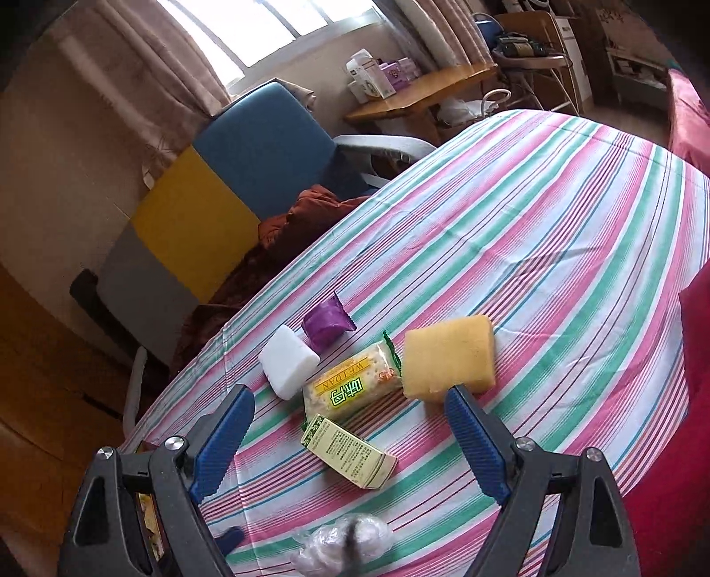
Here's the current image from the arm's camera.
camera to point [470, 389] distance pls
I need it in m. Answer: 0.169 m.
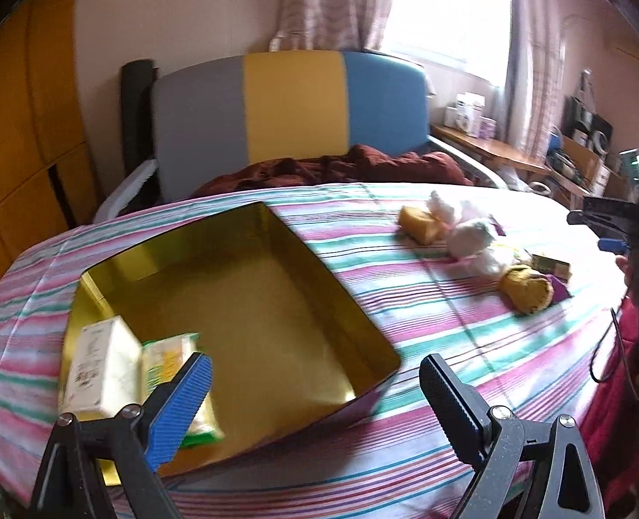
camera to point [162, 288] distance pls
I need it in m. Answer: 0.294 m.
